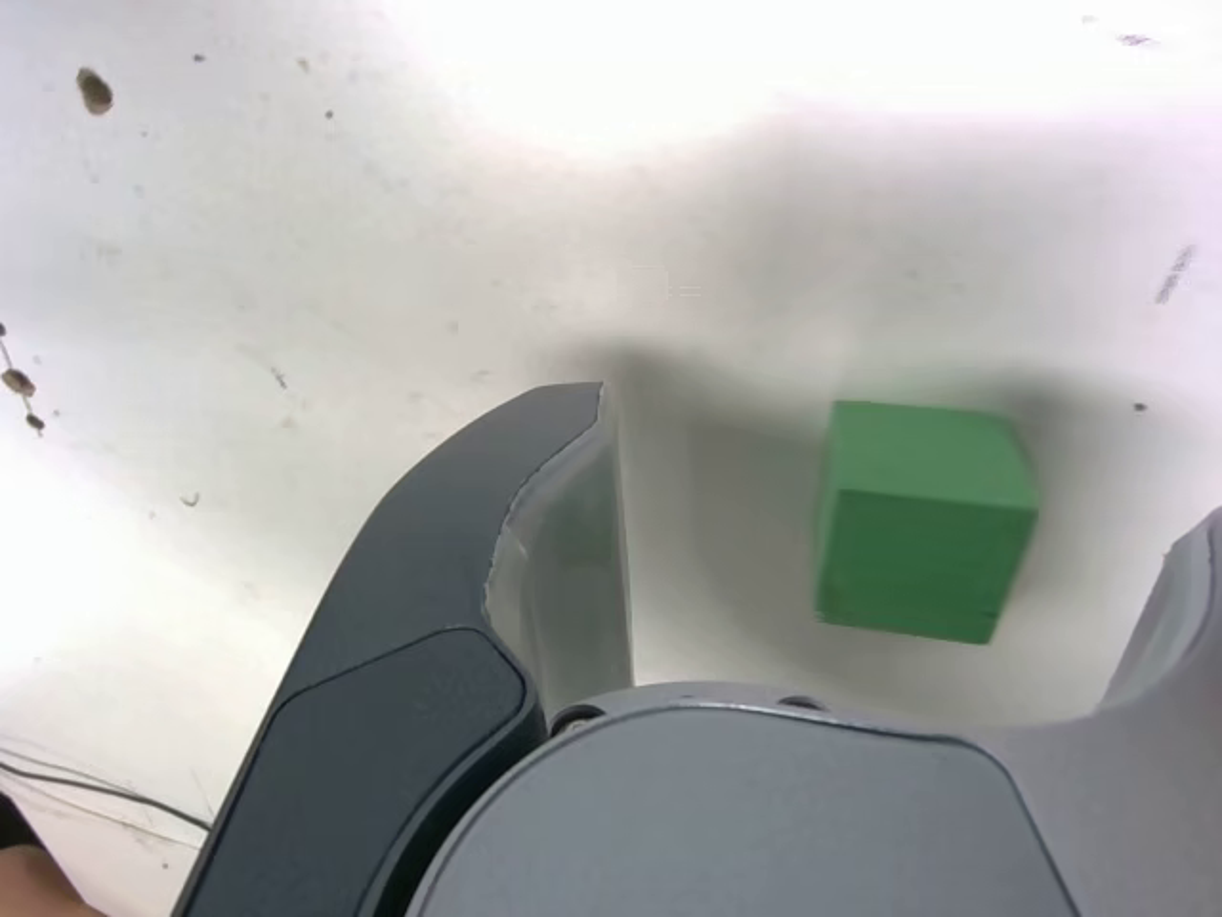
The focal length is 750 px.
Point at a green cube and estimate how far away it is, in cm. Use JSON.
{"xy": [930, 501], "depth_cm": 15.4}
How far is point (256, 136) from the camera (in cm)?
18.4
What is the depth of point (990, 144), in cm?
14.9
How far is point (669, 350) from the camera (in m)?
0.191
